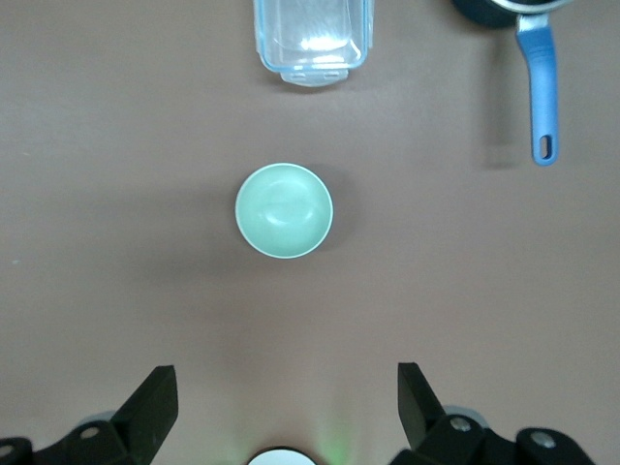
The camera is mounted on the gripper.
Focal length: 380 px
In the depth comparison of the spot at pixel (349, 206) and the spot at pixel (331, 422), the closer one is the spot at pixel (349, 206).
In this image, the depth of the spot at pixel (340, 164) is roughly 55.1 cm.
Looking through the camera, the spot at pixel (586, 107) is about 52.1 cm away.
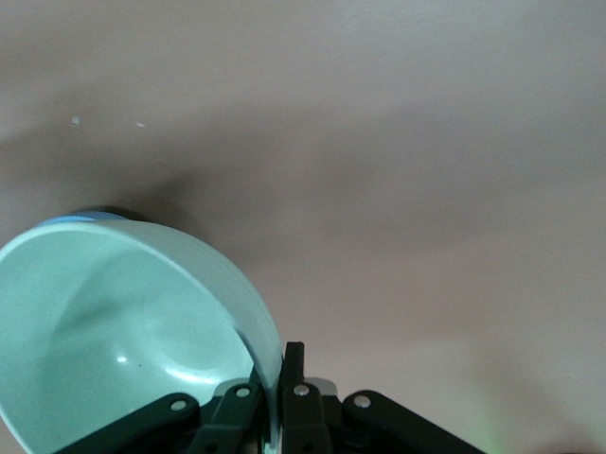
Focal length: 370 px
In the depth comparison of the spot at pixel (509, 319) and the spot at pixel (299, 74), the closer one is the spot at pixel (299, 74).
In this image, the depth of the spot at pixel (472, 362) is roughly 40.6 cm.
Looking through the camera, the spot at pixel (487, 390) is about 42.1 cm away.
